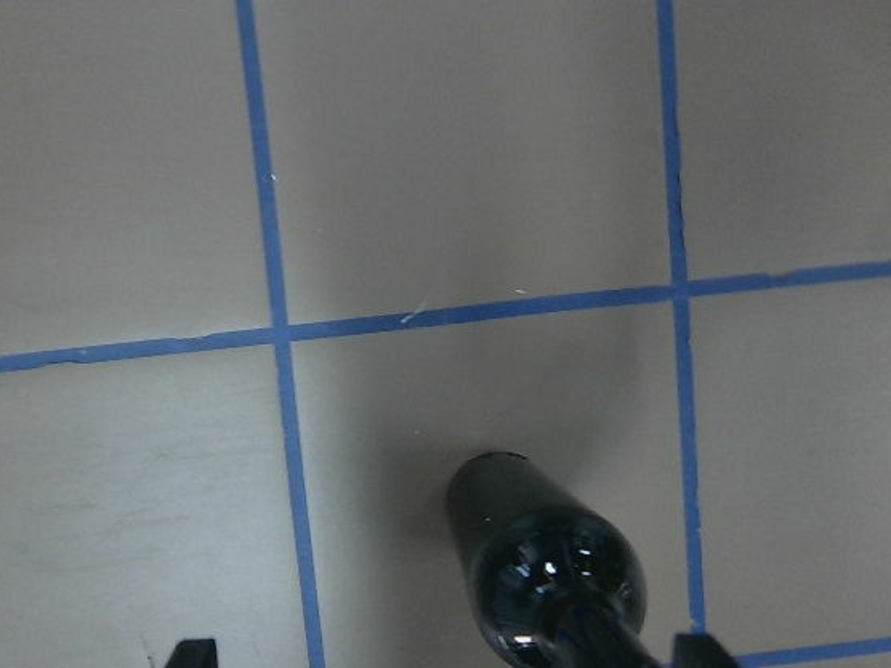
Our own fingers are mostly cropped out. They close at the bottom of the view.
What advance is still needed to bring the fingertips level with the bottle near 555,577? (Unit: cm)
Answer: 12.4 cm.
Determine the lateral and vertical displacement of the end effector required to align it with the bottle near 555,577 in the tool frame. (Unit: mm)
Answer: Right 54 mm, then down 30 mm.
